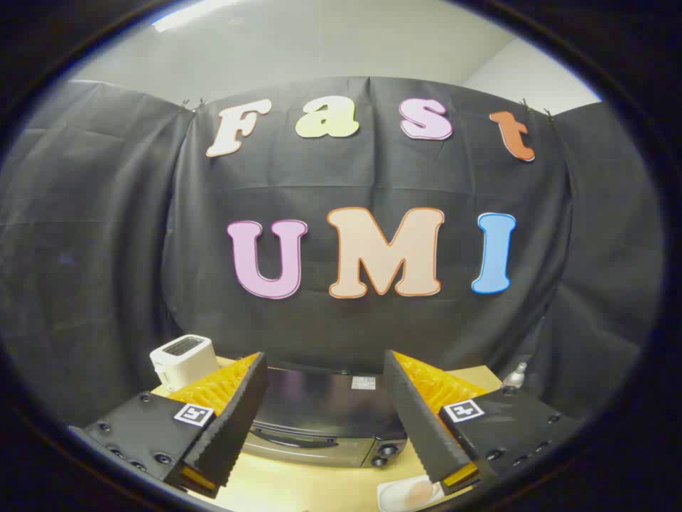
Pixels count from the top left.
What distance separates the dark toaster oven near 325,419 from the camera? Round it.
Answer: 30 cm
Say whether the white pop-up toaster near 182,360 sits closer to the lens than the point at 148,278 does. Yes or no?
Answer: Yes
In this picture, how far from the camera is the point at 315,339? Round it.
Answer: 74 cm
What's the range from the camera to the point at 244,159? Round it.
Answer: 75 cm
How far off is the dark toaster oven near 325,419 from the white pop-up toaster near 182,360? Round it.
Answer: 43 cm
